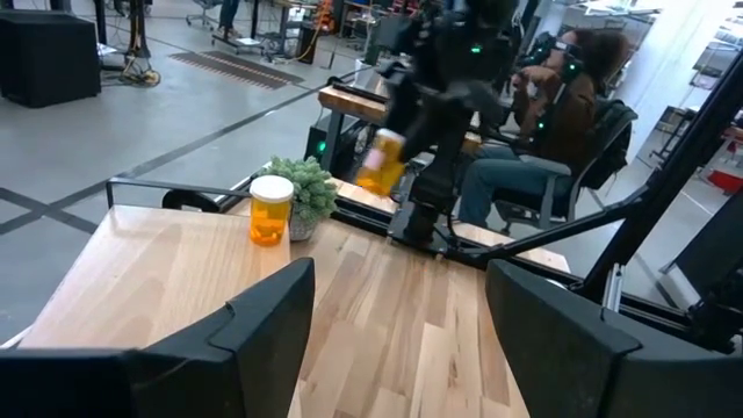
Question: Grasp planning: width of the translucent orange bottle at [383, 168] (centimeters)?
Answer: It measures about 4.0 cm.

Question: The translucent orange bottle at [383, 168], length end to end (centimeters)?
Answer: around 6.3 cm

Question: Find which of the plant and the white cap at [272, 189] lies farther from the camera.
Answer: That would be the plant.

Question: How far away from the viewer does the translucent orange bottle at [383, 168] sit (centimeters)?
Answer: Close to 37.3 cm.

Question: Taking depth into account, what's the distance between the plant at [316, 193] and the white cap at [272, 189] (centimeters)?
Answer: 23.5 cm or so.

